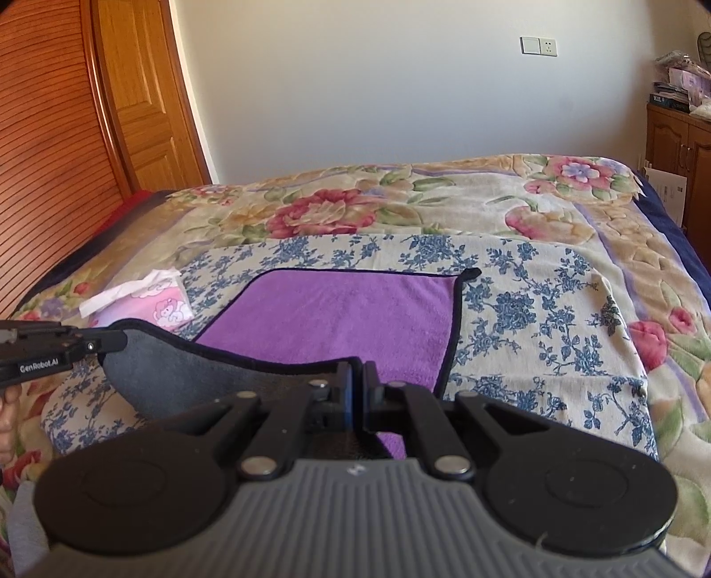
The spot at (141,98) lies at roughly 1.25 m from the camera.
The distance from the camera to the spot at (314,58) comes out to 1.33 m.
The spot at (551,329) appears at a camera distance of 0.28 m.
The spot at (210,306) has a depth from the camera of 0.42 m.
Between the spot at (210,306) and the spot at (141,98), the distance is 1.64 m.
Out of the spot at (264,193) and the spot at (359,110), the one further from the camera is the spot at (359,110).
